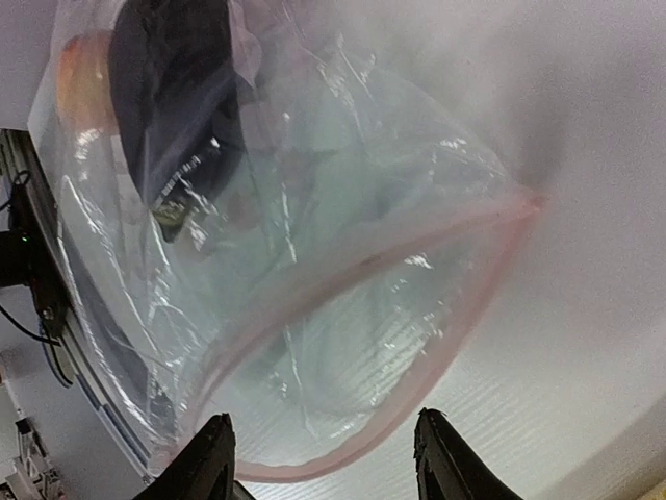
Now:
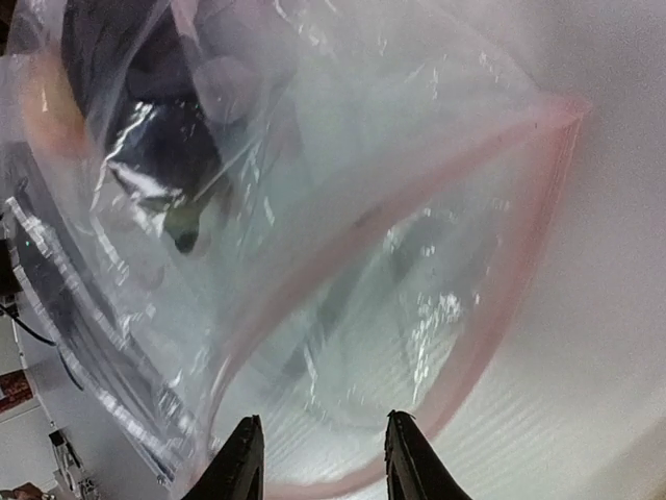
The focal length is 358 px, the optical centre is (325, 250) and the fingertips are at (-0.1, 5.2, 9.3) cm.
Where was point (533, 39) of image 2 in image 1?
[515, 140]
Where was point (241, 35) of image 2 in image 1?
[288, 85]
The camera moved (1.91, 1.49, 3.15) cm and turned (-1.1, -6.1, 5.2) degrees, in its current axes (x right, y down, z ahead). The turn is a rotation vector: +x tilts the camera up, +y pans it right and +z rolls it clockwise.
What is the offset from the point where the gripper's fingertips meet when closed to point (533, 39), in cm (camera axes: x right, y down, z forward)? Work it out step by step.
Same point in image 1: (515, 140)
Lens distortion: too large to triangulate
Depth ≈ 9.1 cm
Right of the camera ≈ 6.9 cm
Down from the camera ≈ -7.1 cm
From the fingertips = (right, down, depth) − fingertips = (6.9, -7.1, 9.1) − (-0.1, 5.2, 9.3) = (7.0, -12.3, -0.2) cm
Would closing now pinch that exact spot? no
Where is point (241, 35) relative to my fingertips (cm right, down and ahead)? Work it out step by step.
Same point in image 1: (288, 85)
Lens distortion: too large to triangulate
Depth ≈ 14.8 cm
Right of the camera ≈ -4.1 cm
Down from the camera ≈ -10.4 cm
From the fingertips = (right, down, depth) − fingertips = (-4.1, -10.4, 14.8) − (-0.1, 5.2, 9.3) = (-4.0, -15.6, 5.5) cm
Would closing now pinch that exact spot? no
